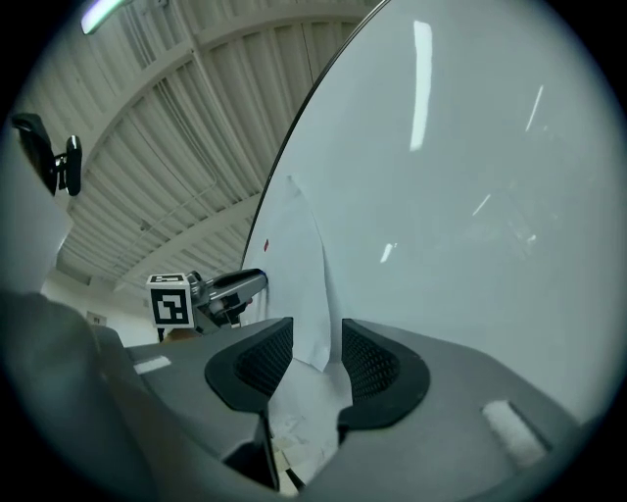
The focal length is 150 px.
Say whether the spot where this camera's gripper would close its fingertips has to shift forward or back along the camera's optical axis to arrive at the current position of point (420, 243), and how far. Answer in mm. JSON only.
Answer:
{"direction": "back", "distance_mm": 47}

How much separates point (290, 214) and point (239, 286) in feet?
0.482

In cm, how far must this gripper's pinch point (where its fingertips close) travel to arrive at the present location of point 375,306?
5.4

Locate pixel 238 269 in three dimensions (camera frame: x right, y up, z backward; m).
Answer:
(-1.476, -0.432, -2.743)

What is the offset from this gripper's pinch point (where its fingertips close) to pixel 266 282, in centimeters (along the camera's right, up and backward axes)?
(-7.2, -0.8, -13.7)

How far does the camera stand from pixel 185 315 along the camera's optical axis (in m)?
0.157

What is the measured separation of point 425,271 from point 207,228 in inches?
83.49

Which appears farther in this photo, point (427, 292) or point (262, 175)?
point (262, 175)

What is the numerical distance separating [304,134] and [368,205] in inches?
5.55

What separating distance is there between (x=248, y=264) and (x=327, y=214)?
0.327 meters

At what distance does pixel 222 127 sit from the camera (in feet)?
3.002

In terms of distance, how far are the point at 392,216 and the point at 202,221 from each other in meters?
2.105

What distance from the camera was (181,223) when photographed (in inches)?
58.41

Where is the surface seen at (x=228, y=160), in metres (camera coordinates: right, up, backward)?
(-0.791, 0.821, -1.163)

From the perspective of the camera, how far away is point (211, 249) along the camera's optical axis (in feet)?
6.722

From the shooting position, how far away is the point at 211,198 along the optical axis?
4.613ft

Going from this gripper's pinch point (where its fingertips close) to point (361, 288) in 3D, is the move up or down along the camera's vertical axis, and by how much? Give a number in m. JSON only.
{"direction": "up", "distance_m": 0.027}

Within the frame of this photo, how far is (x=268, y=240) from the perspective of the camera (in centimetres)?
23.6

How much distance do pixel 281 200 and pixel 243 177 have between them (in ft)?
4.923

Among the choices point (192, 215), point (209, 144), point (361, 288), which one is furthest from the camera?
point (192, 215)

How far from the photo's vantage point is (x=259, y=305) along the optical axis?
0.920 ft

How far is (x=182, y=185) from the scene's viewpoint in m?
1.153

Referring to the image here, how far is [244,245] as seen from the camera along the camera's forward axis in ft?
7.340

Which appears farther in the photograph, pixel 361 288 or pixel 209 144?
pixel 209 144

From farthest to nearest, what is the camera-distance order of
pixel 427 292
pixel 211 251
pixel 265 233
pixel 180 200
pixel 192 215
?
pixel 211 251 → pixel 192 215 → pixel 180 200 → pixel 265 233 → pixel 427 292

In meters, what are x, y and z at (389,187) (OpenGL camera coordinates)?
(0.042, 0.033, -0.073)

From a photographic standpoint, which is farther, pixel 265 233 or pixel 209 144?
pixel 209 144
